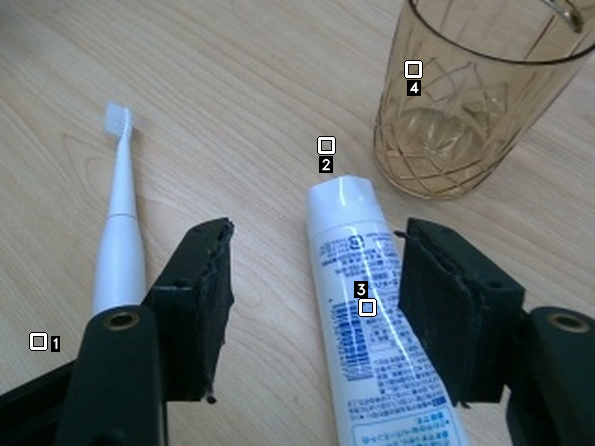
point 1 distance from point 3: 16 cm.
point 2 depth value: 25 cm.
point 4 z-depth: 17 cm.
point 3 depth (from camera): 17 cm.
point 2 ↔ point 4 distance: 9 cm.
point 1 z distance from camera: 20 cm.
